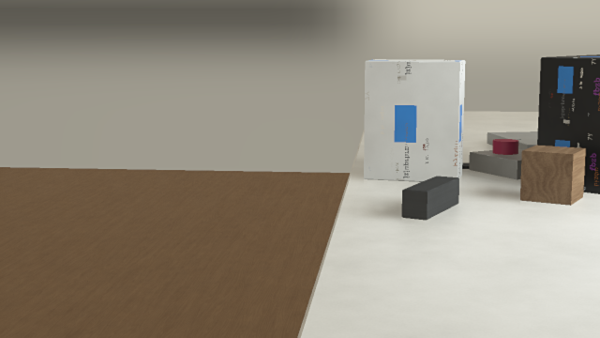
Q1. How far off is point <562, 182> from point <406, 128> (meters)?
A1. 0.152 meters

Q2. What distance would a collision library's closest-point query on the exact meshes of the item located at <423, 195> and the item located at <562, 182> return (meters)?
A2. 0.052 meters

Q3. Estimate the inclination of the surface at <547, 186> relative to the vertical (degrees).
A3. 0 degrees

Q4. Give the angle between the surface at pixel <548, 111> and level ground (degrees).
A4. 90 degrees

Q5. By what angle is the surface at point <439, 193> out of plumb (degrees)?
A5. 1 degree

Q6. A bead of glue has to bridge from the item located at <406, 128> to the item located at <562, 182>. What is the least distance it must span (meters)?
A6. 0.070 meters

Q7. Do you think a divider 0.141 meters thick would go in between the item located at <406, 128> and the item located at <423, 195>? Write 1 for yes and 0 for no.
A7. 0

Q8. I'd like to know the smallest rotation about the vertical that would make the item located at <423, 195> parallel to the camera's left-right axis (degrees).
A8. 61 degrees

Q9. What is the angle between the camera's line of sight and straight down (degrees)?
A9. 81 degrees

